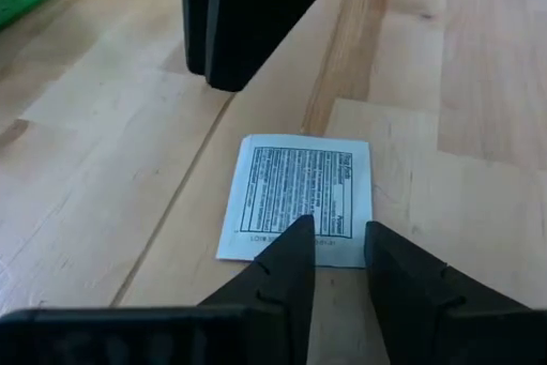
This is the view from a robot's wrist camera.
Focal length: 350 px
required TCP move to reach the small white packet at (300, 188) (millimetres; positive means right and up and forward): [-13, +8, +19]
